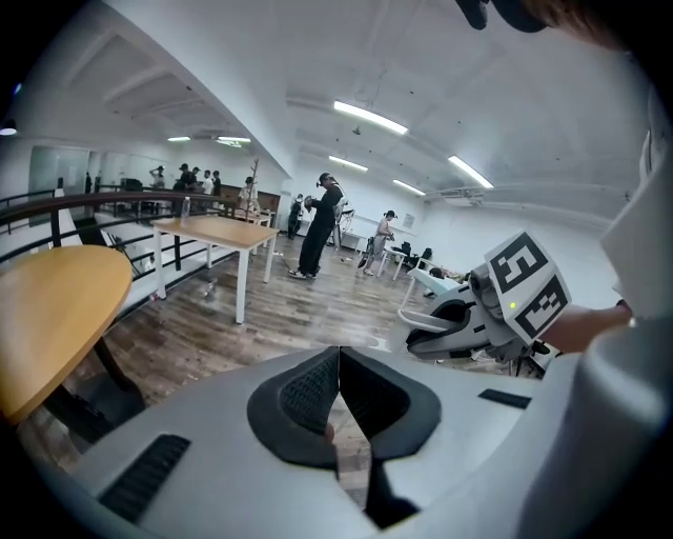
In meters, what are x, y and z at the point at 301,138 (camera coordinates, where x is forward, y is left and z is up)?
(4.149, 1.155, 4.092)

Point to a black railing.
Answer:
(138, 196)

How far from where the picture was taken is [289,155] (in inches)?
164.89

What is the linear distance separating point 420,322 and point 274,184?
647.3cm

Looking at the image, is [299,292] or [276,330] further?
[299,292]

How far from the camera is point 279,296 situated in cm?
192.9

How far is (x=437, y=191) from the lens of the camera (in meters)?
4.499

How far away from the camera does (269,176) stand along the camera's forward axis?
515.6 centimetres

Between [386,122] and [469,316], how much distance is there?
120.45 inches

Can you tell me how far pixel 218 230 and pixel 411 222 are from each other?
6466 mm

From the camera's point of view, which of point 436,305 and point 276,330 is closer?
point 436,305

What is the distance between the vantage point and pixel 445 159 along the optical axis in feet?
10.241

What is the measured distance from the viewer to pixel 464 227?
165.58 inches

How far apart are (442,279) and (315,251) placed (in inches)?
79.01

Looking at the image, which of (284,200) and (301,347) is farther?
(284,200)

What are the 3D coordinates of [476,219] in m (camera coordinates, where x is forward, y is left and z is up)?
(3.784, -4.187, 1.455)

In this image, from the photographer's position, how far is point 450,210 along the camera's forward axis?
487.4 cm

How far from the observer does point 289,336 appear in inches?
53.84
